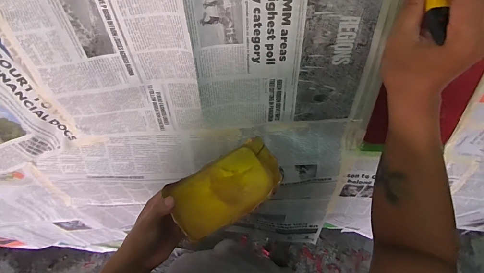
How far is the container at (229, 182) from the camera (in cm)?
47.7
